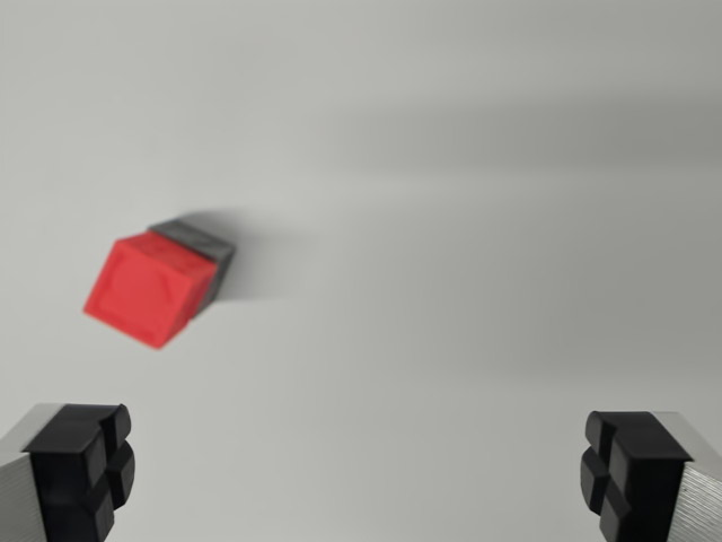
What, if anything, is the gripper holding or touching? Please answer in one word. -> Nothing
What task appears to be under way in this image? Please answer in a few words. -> Picking up or stacking blocks
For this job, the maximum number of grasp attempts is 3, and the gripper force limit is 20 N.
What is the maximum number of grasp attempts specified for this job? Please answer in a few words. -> 3 attempts
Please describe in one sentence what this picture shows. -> A red block rests on top of a grey block on a plain light grey surface, with two black gripper fingers visible at the lower corners.
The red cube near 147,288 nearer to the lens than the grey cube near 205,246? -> yes
